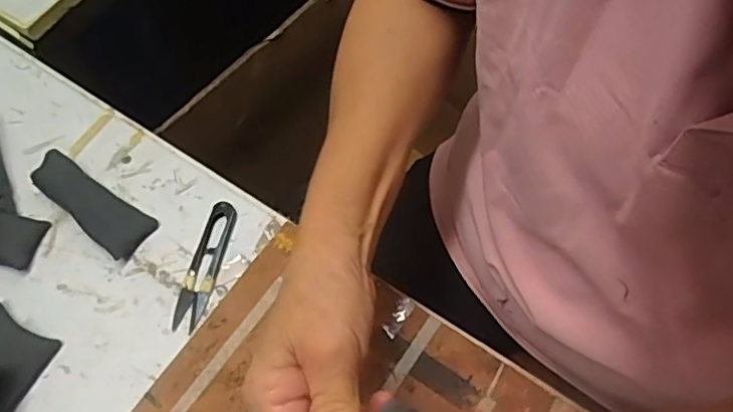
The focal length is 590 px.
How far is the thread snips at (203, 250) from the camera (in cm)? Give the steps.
Edges: (221, 201), (175, 331)
True size ≈ 10.4 cm
Apparent size = √((221 - 175)² + (331 - 201)²) = 138 px
Distance from the camera = focal length × true size / apparent size = 590 × 10.4 / 138 = 44.5 cm
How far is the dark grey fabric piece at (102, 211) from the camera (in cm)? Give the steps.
Edges: (37, 168), (140, 243)
True size ≈ 10.1 cm
Apparent size = √((140 - 37)² + (243 - 168)²) = 127 px
Distance from the camera = focal length × true size / apparent size = 590 × 10.1 / 127 = 46.9 cm
